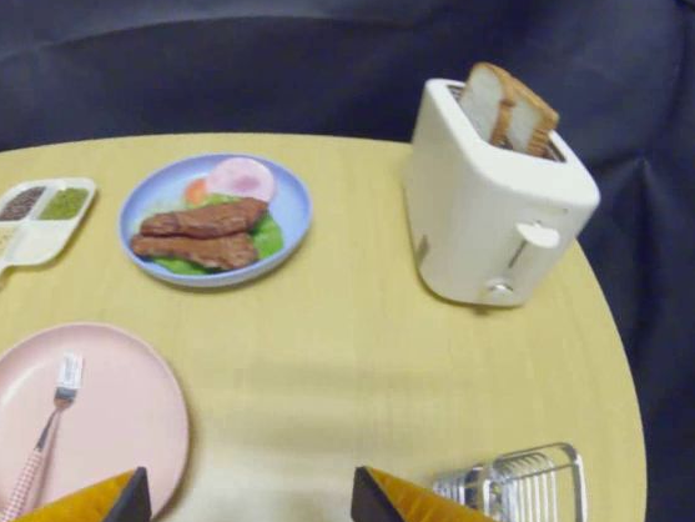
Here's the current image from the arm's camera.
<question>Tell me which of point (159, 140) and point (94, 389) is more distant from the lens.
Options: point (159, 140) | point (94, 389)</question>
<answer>point (159, 140)</answer>
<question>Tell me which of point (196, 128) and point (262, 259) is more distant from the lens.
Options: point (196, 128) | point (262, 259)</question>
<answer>point (196, 128)</answer>
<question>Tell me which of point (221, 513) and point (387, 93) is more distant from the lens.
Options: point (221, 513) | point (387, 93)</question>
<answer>point (387, 93)</answer>
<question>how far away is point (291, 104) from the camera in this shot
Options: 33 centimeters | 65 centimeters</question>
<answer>65 centimeters</answer>
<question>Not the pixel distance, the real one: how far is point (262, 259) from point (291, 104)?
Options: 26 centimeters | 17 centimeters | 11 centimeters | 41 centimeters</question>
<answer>41 centimeters</answer>
